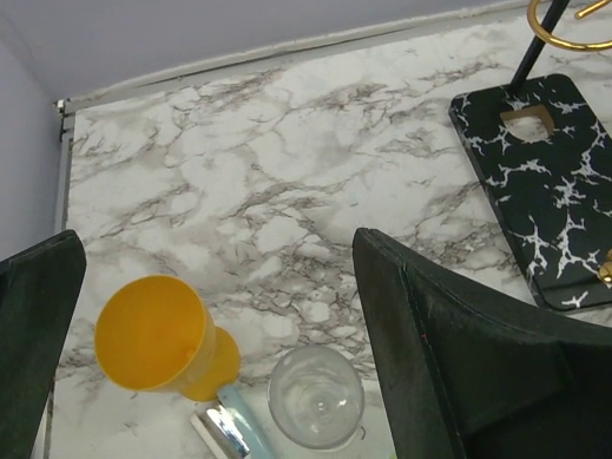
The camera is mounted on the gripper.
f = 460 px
Give me the depth of the gold hook near [580, 46]. (Unit: inches) Just the number.
Answer: 10.1
Where's the gold hook near [580, 46] relative to the claw, left or right?
Answer: right
